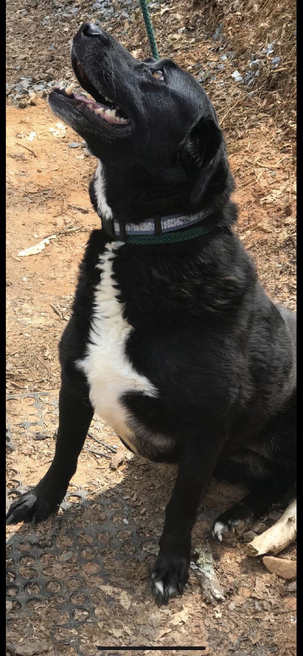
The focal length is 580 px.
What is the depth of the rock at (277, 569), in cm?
268.0
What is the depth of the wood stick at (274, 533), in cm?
276.0
